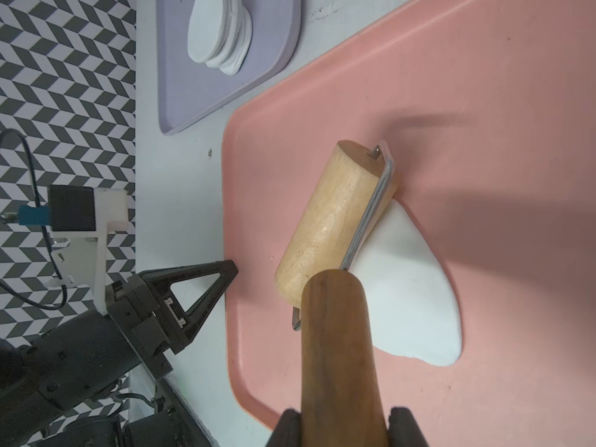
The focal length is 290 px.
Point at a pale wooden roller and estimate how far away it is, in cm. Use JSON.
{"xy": [321, 240], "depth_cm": 17.1}
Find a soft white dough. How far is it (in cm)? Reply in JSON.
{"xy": [415, 317], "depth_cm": 17.2}
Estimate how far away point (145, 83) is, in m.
0.501
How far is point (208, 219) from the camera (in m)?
0.355
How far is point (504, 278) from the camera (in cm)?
14.3
